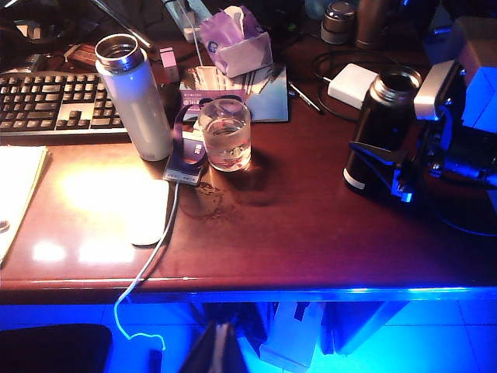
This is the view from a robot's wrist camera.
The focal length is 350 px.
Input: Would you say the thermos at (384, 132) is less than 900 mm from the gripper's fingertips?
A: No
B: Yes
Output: B: Yes
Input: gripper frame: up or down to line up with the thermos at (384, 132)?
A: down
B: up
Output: A: down
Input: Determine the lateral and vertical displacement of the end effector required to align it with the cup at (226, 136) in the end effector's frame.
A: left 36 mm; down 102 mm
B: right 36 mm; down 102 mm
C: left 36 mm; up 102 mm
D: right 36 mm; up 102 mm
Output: A: left 36 mm; down 102 mm
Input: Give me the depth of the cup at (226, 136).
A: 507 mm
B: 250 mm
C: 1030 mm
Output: A: 507 mm
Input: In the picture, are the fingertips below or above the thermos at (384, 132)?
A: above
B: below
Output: B: below
